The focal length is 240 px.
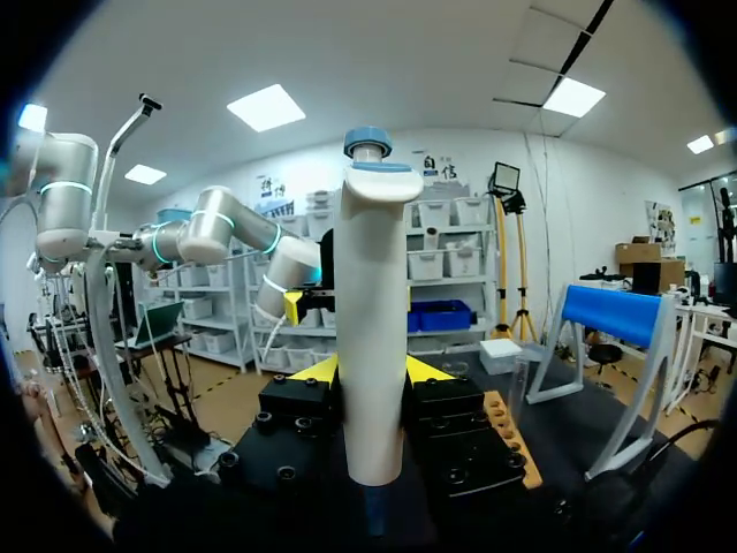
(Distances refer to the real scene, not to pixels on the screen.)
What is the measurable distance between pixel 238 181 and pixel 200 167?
0.704 m

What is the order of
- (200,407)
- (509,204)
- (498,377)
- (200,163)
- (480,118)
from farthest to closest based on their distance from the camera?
(200,163) → (480,118) → (509,204) → (200,407) → (498,377)

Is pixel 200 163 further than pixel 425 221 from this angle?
Yes

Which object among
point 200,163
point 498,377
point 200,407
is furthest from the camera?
point 200,163

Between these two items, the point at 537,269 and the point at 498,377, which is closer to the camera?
the point at 498,377

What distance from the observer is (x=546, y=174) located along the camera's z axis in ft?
7.172

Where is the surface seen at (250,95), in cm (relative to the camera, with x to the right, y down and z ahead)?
(-106.8, -151.5, 149.6)

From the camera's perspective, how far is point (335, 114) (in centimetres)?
209.5

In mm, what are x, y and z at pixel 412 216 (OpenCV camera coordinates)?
(351, -485, 2130)

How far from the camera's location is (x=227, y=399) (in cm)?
165.4

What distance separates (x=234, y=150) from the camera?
245.1cm

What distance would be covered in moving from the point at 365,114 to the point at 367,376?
2.638 metres

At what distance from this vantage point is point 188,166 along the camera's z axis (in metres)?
2.490

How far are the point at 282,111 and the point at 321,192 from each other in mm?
949

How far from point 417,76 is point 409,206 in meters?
1.193

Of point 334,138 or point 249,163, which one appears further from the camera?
point 249,163

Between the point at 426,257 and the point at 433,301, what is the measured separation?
0.776 meters

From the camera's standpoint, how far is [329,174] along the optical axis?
263.3 cm

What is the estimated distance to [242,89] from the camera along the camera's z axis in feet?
4.612

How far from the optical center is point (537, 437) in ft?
0.943

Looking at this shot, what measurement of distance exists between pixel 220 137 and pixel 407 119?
2131 millimetres

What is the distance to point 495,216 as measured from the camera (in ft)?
5.904

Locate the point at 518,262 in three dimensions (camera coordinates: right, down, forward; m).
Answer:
(1.538, -0.084, 2.251)
